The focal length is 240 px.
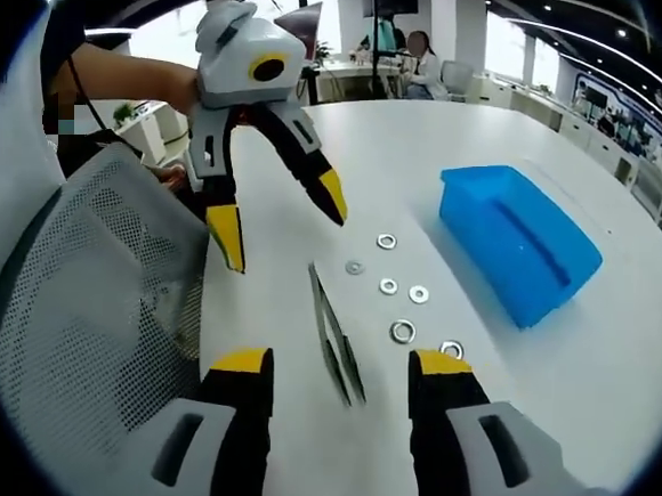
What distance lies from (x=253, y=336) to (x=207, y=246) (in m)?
0.140

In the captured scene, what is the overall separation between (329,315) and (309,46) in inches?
30.58

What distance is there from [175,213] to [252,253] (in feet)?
0.339

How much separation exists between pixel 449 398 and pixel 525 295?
128 mm

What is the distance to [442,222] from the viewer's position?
9.35 inches

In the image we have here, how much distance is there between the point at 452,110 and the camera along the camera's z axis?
0.584m

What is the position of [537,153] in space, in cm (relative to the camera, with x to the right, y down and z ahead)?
(48.9, -22.6, 38.6)

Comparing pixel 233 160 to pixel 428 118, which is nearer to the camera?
pixel 233 160

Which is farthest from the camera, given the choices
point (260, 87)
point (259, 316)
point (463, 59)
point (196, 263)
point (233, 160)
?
point (463, 59)

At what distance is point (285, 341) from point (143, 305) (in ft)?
0.460

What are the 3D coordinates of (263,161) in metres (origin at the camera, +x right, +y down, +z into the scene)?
(-0.112, -0.141, 0.368)

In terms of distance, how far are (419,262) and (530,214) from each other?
0.530ft

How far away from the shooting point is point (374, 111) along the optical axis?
1.780 feet

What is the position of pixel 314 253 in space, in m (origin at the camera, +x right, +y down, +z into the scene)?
(-0.015, 0.005, 0.221)

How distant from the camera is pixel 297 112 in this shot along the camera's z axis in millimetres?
186

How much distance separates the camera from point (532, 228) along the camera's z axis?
20.9 cm

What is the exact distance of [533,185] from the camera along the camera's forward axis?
0.648 feet

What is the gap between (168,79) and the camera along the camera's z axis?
0.142 meters

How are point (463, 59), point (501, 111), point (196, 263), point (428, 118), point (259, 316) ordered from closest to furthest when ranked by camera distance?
point (259, 316) < point (196, 263) < point (428, 118) < point (501, 111) < point (463, 59)

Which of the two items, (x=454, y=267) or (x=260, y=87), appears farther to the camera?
(x=454, y=267)

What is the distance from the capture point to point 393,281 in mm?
192

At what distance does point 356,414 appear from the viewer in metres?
0.124

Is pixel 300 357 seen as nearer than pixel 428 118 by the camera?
Yes
